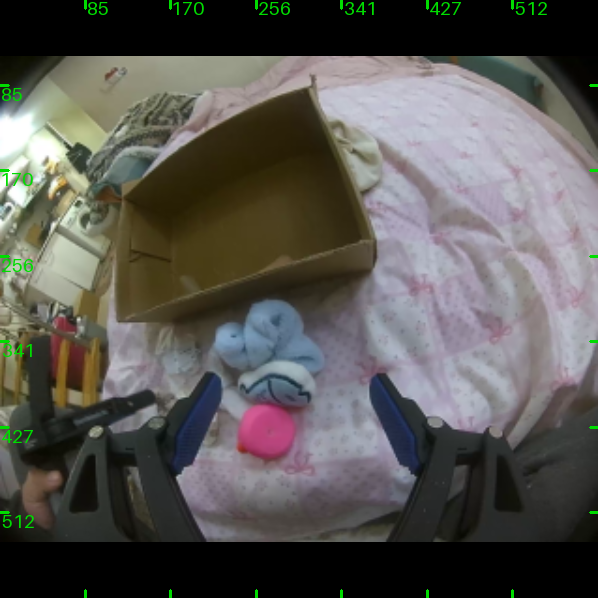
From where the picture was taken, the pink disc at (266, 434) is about 16 cm away.
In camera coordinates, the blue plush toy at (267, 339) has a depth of 17 cm.
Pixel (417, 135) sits 26 cm from the camera.
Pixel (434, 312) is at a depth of 17 cm.
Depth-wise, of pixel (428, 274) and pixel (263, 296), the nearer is pixel (428, 274).
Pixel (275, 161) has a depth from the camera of 26 cm.
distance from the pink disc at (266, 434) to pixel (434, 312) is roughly 17 cm
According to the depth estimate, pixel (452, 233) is 20 cm from the camera.
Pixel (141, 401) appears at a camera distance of 19 cm.
